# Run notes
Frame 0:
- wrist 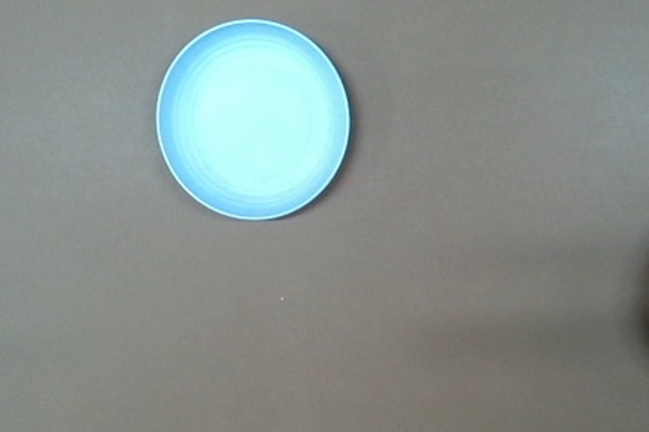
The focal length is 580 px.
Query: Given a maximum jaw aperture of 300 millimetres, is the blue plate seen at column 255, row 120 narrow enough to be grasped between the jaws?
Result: Yep
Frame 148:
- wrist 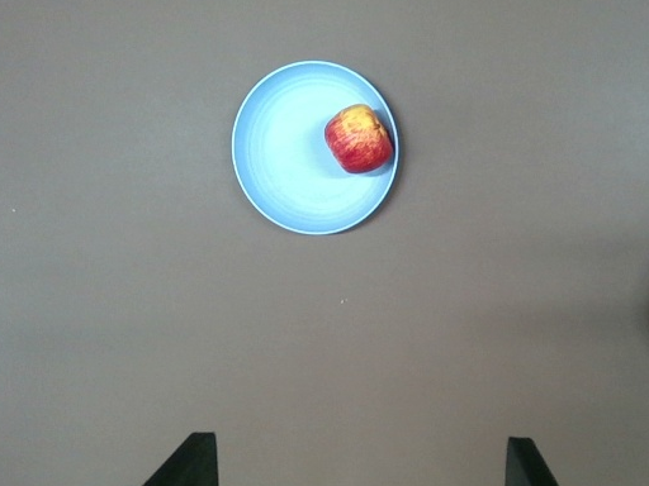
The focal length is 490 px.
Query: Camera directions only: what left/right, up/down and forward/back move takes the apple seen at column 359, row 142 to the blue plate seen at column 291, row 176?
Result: Left 88 millimetres, down 19 millimetres, forward 82 millimetres
